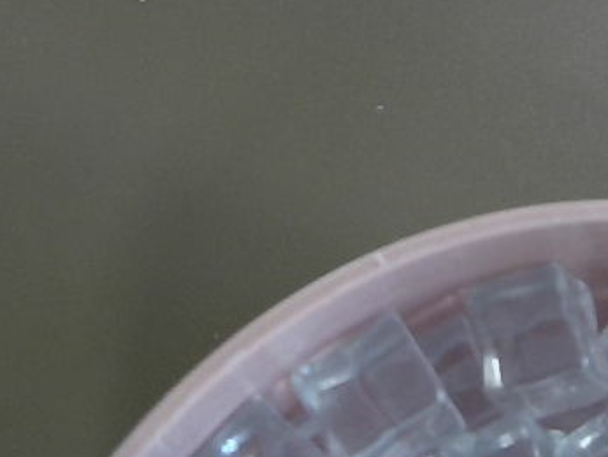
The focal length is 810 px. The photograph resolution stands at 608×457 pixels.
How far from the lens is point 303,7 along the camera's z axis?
0.234m

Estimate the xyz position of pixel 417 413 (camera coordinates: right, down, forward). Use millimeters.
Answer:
(22, 35, 156)

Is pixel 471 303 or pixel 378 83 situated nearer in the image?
pixel 471 303

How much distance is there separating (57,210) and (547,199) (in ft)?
0.444

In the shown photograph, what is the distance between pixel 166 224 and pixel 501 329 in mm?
108

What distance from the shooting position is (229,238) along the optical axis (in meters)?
0.228

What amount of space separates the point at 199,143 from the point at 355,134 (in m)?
0.044

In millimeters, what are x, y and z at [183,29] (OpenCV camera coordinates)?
(-34, -57, 235)

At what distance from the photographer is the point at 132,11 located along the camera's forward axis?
0.777 ft

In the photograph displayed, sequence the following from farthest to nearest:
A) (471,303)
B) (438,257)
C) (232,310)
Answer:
(232,310)
(471,303)
(438,257)

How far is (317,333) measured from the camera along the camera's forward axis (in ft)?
0.464

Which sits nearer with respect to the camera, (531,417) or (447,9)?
(531,417)

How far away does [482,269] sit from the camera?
0.145 metres

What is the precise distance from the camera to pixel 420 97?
229mm

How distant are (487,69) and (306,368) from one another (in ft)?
0.377

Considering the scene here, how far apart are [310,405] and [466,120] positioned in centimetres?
10.5

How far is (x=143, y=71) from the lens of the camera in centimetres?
23.5

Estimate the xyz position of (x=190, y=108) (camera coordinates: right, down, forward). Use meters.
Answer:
(-0.032, -0.034, 0.233)

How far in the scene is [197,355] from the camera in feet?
0.739

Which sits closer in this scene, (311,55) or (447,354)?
(447,354)

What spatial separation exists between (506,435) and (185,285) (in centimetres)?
10.3

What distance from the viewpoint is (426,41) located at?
0.758ft

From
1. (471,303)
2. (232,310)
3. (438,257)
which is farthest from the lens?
(232,310)
